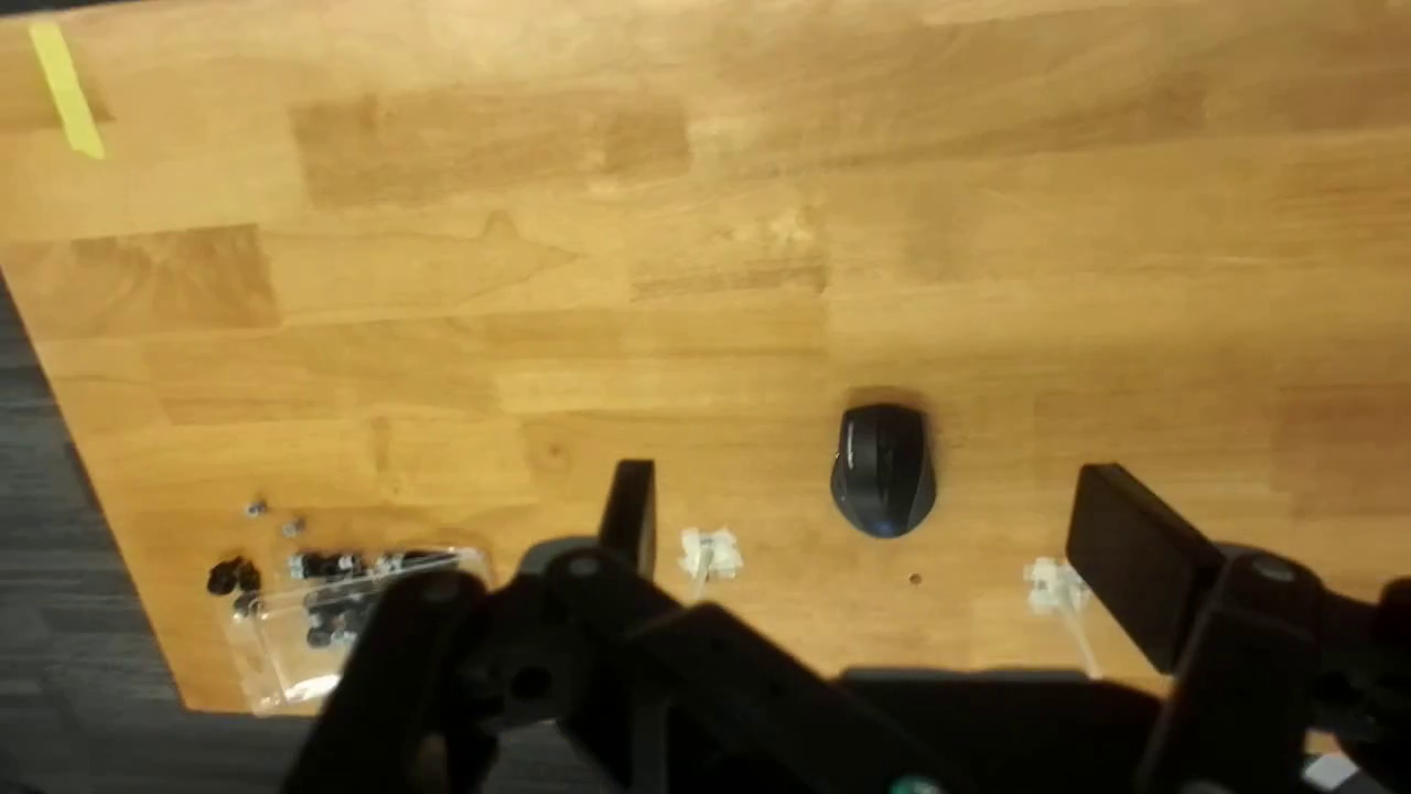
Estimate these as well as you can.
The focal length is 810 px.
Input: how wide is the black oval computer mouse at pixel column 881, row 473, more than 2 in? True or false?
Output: True.
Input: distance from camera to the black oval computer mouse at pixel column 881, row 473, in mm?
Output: 537
